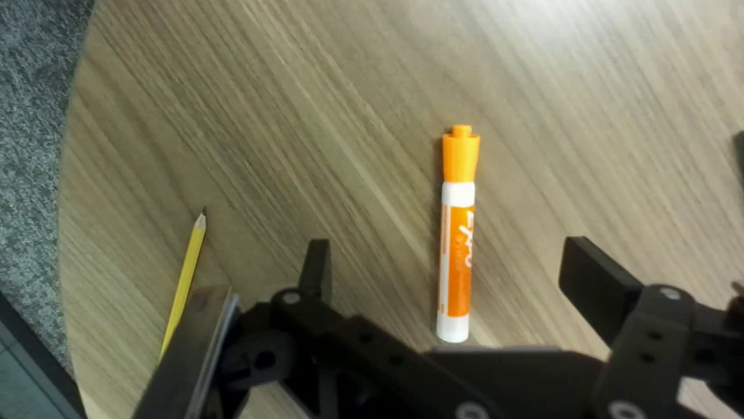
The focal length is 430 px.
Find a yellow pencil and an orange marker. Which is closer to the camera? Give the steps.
Yellow pencil: pixel (200, 226), depth ~ 25.4 cm
Orange marker: pixel (461, 143), depth ~ 21.7 cm
Depths: 21.7 < 25.4
Answer: orange marker
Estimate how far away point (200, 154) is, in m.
0.24
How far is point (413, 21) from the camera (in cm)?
21.5
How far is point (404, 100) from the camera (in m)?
0.23
